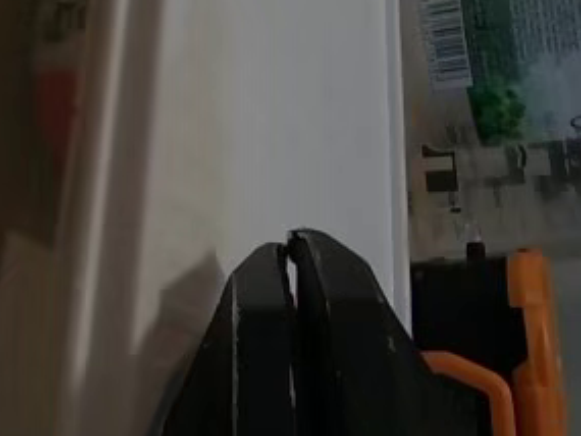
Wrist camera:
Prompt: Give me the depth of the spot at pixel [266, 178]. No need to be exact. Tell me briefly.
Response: About 132 millimeters from the camera.

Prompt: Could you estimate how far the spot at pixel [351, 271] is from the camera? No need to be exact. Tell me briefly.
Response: 94 millimeters, roughly.

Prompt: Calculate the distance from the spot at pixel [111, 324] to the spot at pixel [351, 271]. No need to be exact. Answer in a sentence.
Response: I'd say 27 millimeters.

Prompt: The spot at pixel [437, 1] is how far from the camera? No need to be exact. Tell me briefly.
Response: About 284 millimeters.

